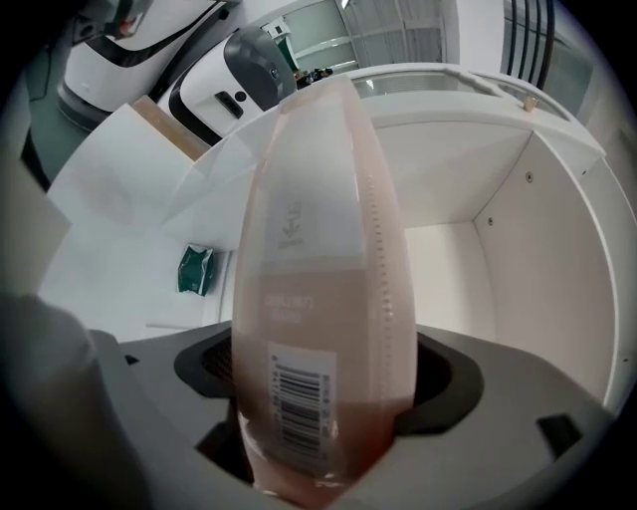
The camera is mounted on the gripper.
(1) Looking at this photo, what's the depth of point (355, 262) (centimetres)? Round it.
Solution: 8
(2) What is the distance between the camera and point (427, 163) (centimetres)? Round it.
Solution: 15
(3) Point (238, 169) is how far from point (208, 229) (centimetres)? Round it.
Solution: 24
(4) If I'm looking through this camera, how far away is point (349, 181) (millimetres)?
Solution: 87
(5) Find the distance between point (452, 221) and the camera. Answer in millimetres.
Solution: 248
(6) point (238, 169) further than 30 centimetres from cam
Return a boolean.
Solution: false
